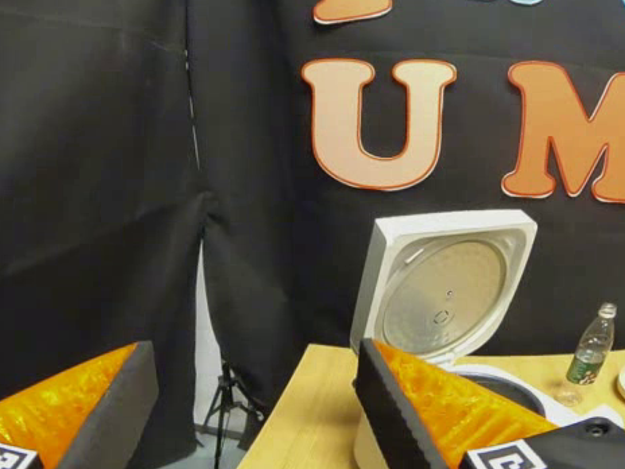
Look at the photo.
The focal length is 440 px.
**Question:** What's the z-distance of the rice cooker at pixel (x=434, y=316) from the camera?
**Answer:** 54.9 cm.

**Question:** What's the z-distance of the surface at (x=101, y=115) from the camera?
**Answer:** 64.2 cm.

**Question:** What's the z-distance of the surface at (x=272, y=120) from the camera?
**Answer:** 98.3 cm.

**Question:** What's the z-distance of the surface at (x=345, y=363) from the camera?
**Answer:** 89.3 cm.

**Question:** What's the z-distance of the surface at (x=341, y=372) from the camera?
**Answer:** 84.8 cm.

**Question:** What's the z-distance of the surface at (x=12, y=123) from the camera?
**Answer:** 45.0 cm.

